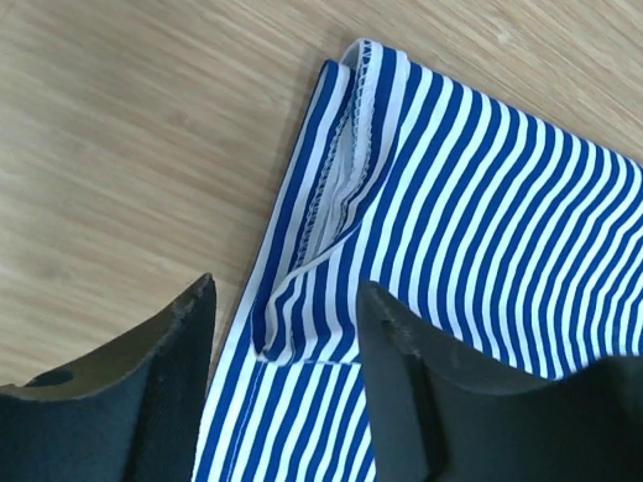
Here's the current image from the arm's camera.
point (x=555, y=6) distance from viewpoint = 20 centimeters.
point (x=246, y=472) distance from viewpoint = 21 centimeters.
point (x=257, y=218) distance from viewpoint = 18 centimeters.
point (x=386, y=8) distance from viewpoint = 18 centimeters.
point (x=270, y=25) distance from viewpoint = 17 centimeters.
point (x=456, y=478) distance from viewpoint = 7 centimeters.
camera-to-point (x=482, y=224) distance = 21 centimeters.
